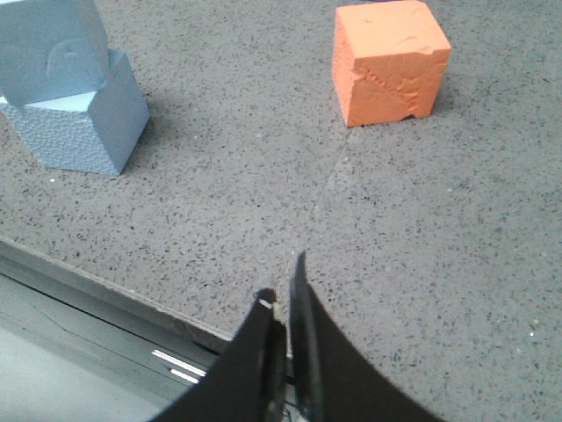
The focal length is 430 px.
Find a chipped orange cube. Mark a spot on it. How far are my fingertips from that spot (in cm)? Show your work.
Where the fingertips would meet: at (289, 319), depth ≈ 11.7 cm
Chipped orange cube: at (388, 60), depth ≈ 27.6 cm
Ahead = object depth − fingertip depth = 27.6 − 11.7 = 15.9 cm
Right of the fingertips ≈ 6.7 cm
Down from the fingertips ≈ -12.1 cm
Total distance = √(ahead² + right² + down²) = √(15.9² + 6.7² + (-12.1)²) = 21.1 cm
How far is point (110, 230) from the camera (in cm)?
27.7
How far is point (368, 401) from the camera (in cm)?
6.5
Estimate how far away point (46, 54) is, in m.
0.241
